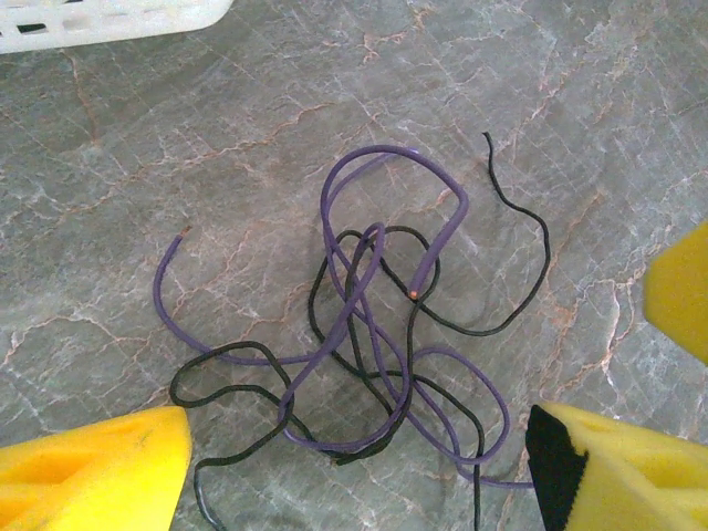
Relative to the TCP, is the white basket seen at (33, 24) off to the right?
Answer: Nope
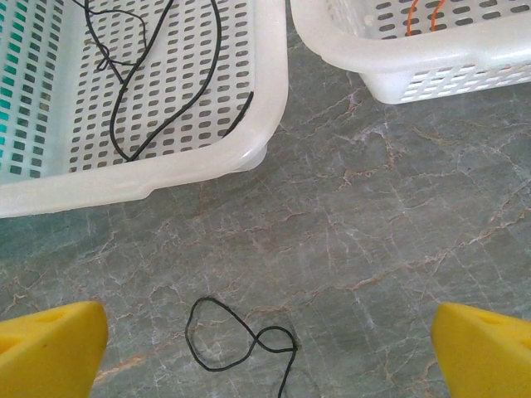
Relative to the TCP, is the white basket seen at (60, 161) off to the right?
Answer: Nope
